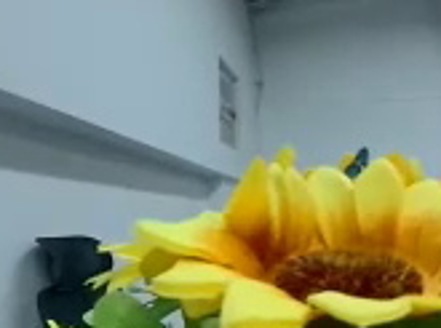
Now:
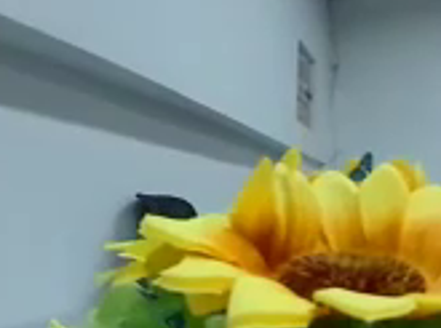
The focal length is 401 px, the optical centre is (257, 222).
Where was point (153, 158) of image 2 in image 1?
[64, 195]
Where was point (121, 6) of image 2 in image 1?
[3, 19]
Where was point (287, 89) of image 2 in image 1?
[209, 110]
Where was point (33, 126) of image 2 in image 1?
out of view
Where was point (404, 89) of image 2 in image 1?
[331, 104]
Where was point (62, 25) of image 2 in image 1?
out of view
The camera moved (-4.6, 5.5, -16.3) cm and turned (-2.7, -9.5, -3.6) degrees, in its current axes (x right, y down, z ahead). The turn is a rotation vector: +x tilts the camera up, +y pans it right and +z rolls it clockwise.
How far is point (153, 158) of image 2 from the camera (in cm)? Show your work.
In image 1: (64, 195)
Lens distortion: too large to triangulate
Depth ≈ 143.9 cm
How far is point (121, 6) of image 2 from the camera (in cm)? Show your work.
In image 1: (3, 19)
Lens distortion: too large to triangulate
Depth ≈ 102.6 cm
